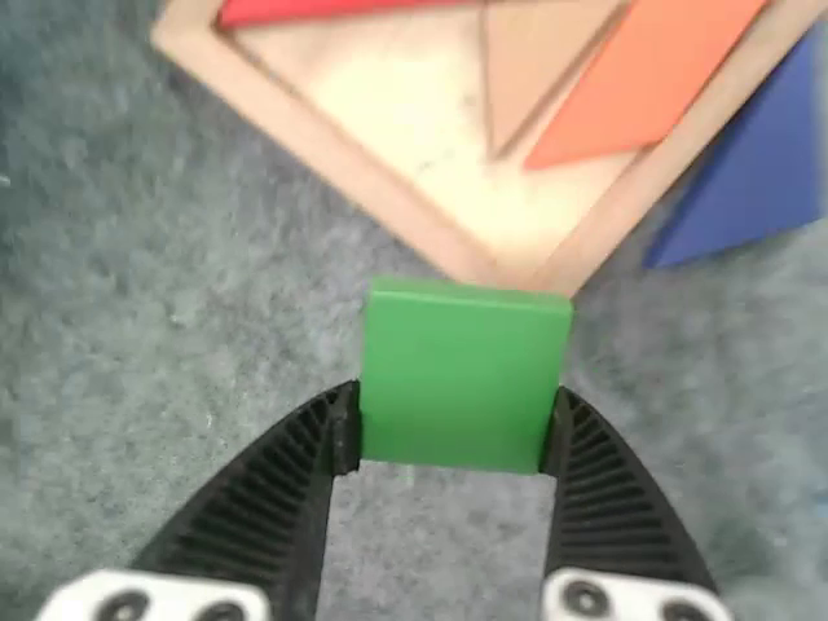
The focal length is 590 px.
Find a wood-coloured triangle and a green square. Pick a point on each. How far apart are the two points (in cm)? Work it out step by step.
Wood-coloured triangle: pixel (538, 66), depth ≈ 14.6 cm
Green square: pixel (463, 375), depth ≈ 11.9 cm
Gap in the image plane ≈ 7.6 cm
Depth gap = 14.6 - 11.9 = 2.7 cm
Distance = sqrt(gap in the image plane^2 + depth gap^2) = sqrt(7.6^2 + 2.7^2) = 8.1 cm
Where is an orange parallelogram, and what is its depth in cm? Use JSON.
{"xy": [647, 71], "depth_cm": 14.6}
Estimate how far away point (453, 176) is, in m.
0.15
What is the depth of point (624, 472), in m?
0.10
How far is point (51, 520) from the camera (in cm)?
17.9
